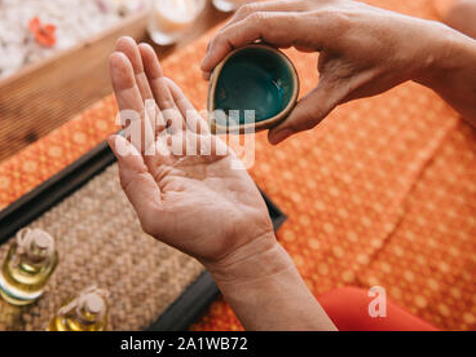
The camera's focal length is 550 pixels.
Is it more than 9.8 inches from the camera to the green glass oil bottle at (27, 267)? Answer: Yes
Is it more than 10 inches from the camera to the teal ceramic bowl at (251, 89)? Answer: Yes
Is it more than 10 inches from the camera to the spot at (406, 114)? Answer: Yes
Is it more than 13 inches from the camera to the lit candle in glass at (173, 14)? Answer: Yes
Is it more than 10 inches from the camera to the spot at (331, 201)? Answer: Yes
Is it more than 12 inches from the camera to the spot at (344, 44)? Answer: Yes
